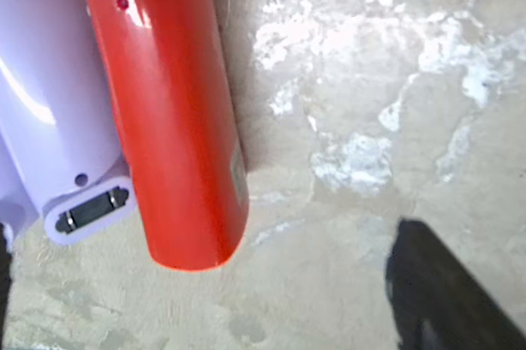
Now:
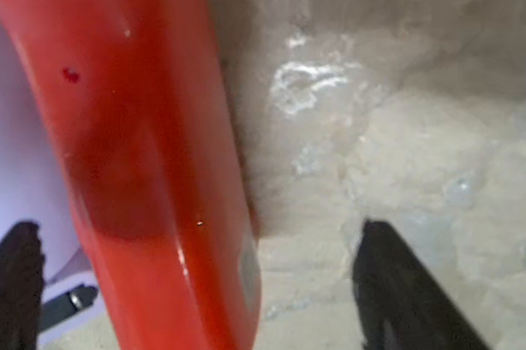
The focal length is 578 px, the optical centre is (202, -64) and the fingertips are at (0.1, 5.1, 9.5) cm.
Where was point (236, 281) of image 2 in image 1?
[228, 179]
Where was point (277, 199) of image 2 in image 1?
[260, 136]
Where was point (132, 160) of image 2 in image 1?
[158, 68]
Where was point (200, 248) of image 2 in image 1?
[204, 143]
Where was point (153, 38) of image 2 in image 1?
out of view
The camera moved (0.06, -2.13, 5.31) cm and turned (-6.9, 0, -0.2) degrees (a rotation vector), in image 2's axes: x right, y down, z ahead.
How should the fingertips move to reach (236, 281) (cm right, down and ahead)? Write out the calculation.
Same point in image 1: (228, 179)
Lens distortion: small
Corrected for the turn = (228, 179) rotated by (6.9, 0, 0.2) degrees = (226, 101)
Parallax in y = 101 - 281 = -180 px
Pixels from centre = 101 - (-64) = 165 px
Depth = (focal length · move down - pixels from centre · move ahead) / parallax = (578 · (-2.13) - 165 · 5.31) / (-180) = (-1231.14 - 876.15) / (-180) = -2107.29 / (-180) = 11.7 cm
Right of the camera ≈ 0.7 cm
Down from the camera ≈ 6.5 cm
Offset = (right, down, depth) - fingertips = (0.7, 6.5, 11.7) - (0.1, 5.1, 9.5) = (0.6, 1.4, 2.2) cm
Between the fingers? no
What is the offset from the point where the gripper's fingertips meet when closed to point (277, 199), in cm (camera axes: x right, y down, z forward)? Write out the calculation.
Same point in image 1: (260, 136)
Lens distortion: small
Corrected for the turn = (260, 136) rotated by (6.9, 0, 0.2) degrees = (258, 61)
Parallax in y = 61 - 199 = -138 px
Pixels from centre = 61 - (-64) = 125 px
Depth = (focal length · move down - pixels from centre · move ahead) / parallax = (578 · (-2.13) - 125 · 5.31) / (-138) = (-1231.14 - 663.75) / (-138) = -1894.89 / (-138) = 13.7 cm
Right of the camera ≈ 1.8 cm
Down from the camera ≈ 5.8 cm
Offset = (right, down, depth) - fingertips = (1.8, 5.8, 13.7) - (0.1, 5.1, 9.5) = (1.7, 0.7, 4.2) cm
Between the fingers? no
